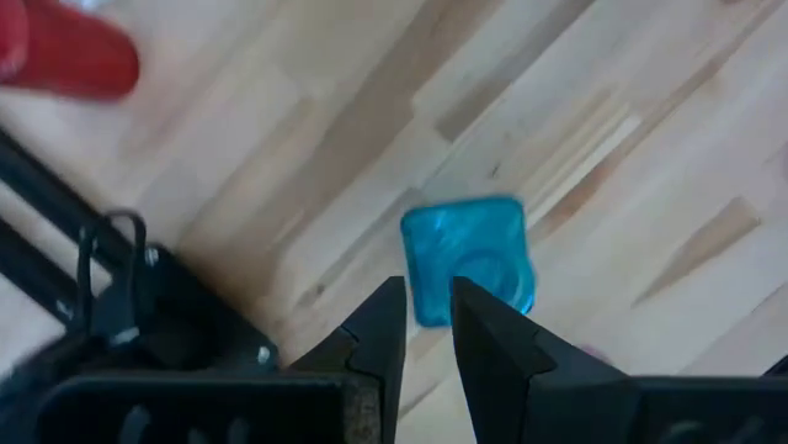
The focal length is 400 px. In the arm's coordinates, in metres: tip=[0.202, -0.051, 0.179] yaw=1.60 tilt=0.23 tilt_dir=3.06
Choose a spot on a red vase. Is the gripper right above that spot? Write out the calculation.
Red vase: at (67, 53)
Where the gripper would land: (412, 238)
Offset right in the picture ≈ -0.192 m
Offset up in the picture ≈ 0.102 m
Picture right, in the arm's axes = (cos(yaw), sin(yaw)) = (cos(1.60), sin(1.60)) = (-0.029, 1.000)
Picture up, in the arm's axes = (-sin(yaw), cos(yaw)) = (-1.000, -0.029)
Move = offset right * picture right + offset up * picture up = -0.192 * (-0.029, 1.000) + 0.102 * (-1.000, -0.029) = (-0.096, -0.195) m
New position = tip + move = (0.202, -0.051) + (-0.096, -0.195) = (0.106, -0.246) m
Distance to move = sqrt((-0.096)^2 + (-0.195)^2) = 0.217 m
Lined up (within 0.02 m)? 0.217 >= 0.02, so no
